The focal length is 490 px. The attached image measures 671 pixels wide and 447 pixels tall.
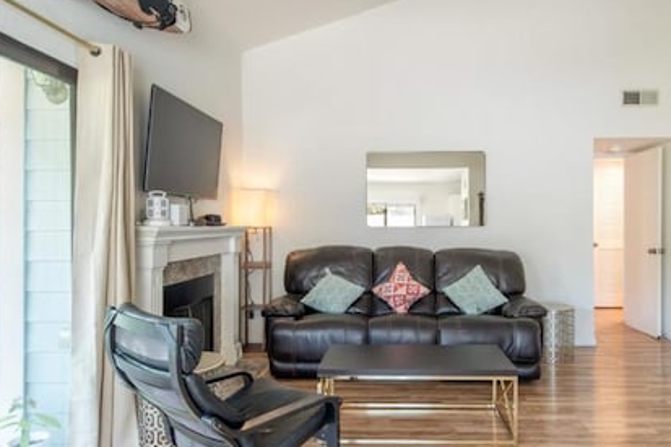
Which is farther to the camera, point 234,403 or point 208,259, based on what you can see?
point 208,259

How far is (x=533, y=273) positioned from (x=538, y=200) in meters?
0.72

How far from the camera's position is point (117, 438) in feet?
8.35

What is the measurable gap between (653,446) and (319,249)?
118 inches

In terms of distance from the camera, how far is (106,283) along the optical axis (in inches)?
98.1

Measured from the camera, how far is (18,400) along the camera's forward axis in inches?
100

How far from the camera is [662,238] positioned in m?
4.67

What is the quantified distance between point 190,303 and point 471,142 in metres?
2.94

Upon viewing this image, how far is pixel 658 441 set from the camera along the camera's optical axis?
7.99 ft

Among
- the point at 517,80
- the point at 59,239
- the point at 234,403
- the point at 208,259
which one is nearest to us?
the point at 234,403

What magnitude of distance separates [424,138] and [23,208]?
335 cm

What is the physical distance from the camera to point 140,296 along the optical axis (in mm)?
2785

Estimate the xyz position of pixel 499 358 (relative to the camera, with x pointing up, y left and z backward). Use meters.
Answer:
(-0.79, -0.96, -2.74)

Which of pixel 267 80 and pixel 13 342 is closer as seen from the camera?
pixel 13 342

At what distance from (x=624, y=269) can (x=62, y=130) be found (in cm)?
559

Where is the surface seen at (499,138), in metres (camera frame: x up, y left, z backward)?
(0.82, -1.61, -4.69)

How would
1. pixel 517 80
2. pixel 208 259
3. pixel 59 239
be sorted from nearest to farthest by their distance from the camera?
1. pixel 59 239
2. pixel 208 259
3. pixel 517 80

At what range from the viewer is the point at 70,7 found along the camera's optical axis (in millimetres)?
2604

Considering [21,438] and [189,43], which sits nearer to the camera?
[21,438]

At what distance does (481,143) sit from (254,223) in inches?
91.1

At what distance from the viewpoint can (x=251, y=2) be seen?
4.13 meters

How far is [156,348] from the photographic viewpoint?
5.51ft

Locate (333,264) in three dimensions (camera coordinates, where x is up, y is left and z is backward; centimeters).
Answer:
(-37, 0, -445)
